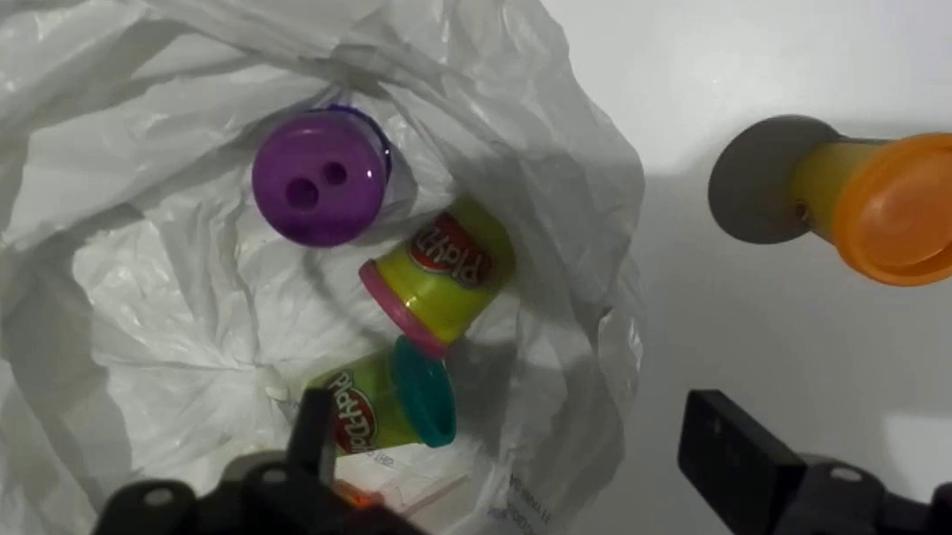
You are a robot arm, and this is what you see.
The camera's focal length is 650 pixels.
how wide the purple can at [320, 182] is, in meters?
Best guess: 0.048 m.
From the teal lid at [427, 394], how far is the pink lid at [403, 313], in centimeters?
I get 3.7 cm.
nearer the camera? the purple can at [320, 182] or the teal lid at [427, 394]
Pretty sure it's the purple can.
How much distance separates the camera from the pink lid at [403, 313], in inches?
9.6 in or so.
